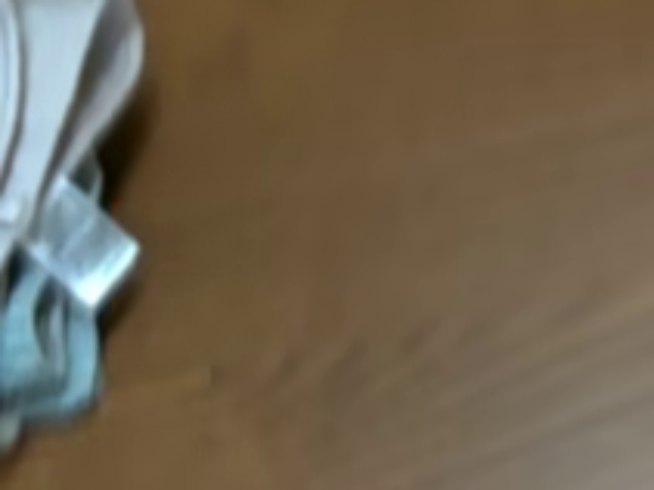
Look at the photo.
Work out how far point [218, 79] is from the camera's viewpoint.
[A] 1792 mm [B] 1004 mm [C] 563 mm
C
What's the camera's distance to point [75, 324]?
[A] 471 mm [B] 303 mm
A
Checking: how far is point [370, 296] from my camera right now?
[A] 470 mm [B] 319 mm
A
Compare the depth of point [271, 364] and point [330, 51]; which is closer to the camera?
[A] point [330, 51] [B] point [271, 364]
B
